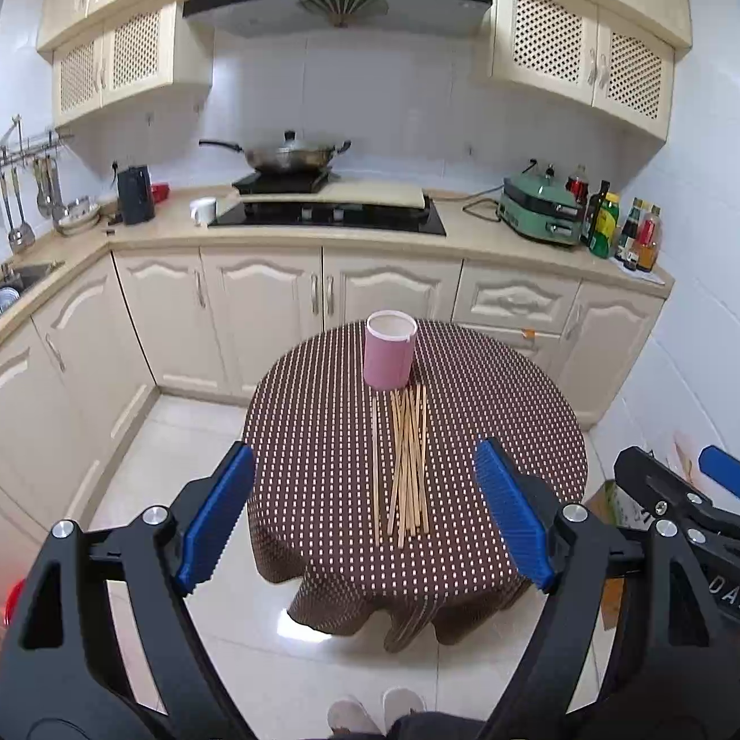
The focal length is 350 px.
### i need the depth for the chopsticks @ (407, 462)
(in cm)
Estimated at 47.3 cm.

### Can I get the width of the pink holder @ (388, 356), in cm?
My estimate is 8.0 cm.

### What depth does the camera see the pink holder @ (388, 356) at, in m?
Estimated at 0.553 m.

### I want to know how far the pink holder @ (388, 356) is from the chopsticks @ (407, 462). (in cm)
~16.8 cm

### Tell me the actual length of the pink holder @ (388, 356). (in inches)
Looks like 5.4 in.

